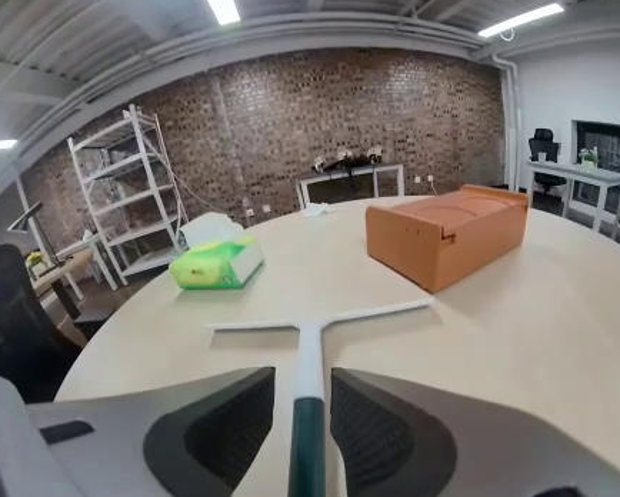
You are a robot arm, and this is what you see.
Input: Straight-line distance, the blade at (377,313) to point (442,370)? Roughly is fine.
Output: Somewhere around 84 mm.
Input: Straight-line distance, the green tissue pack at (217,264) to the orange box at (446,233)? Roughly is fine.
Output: Somewhere around 298 mm.
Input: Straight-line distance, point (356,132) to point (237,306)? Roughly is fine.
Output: Somewhere around 3020 mm.
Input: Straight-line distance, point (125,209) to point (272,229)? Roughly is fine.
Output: Somewhere around 3181 mm.
